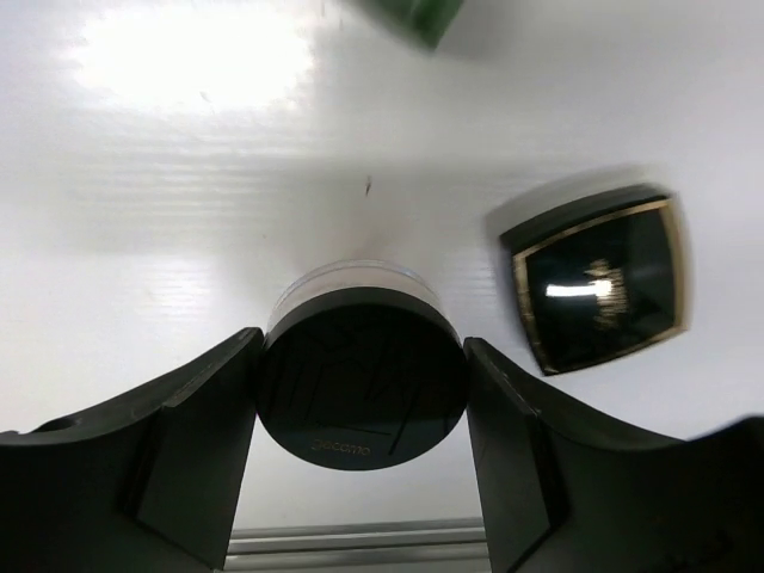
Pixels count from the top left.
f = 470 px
Query: Is the round compact within a radius of 1 cm around the gripper fingertips? Reply YES or NO.
Result: NO
